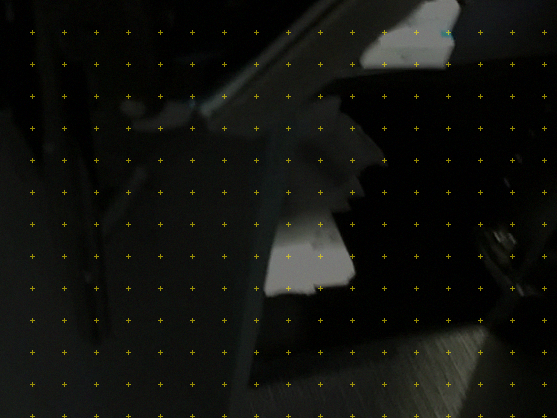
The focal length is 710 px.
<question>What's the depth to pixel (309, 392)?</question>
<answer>90.3 cm.</answer>
